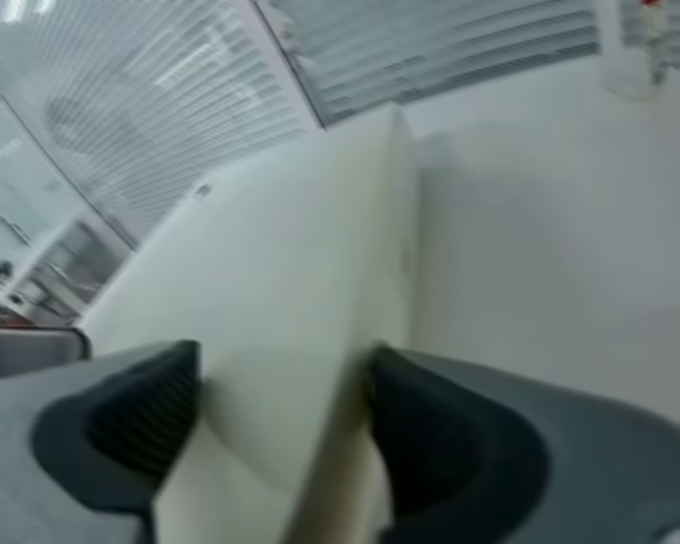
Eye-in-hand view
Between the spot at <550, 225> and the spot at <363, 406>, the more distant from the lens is the spot at <550, 225>.
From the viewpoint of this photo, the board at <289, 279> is 120 millimeters away.
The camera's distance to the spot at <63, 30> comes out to 333 millimeters.
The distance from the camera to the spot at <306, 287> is 116 millimeters.
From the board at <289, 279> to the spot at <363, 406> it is 55 millimeters.
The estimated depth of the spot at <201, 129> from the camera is 521 millimeters.
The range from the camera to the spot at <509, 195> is 229 millimeters.
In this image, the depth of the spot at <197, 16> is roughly 325 millimeters.
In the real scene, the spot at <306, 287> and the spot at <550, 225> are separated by 187 millimeters, point to point.
